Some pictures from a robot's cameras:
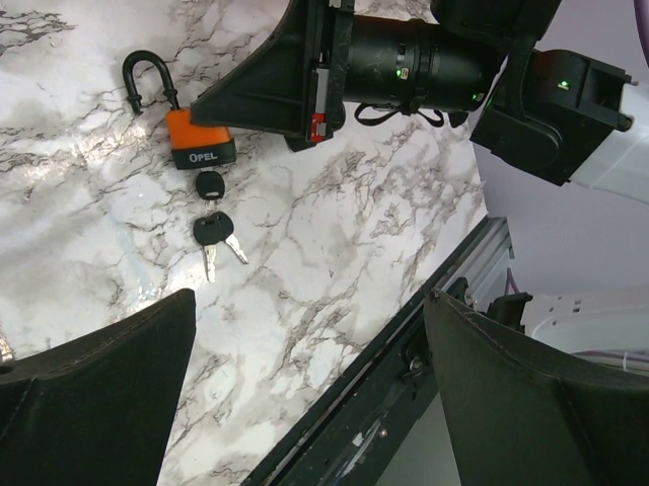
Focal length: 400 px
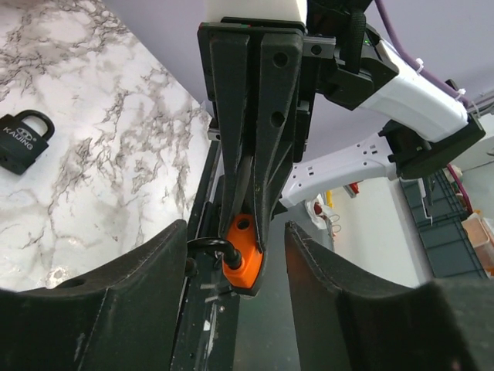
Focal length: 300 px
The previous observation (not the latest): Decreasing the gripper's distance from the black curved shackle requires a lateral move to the left.
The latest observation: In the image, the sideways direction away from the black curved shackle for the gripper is right.
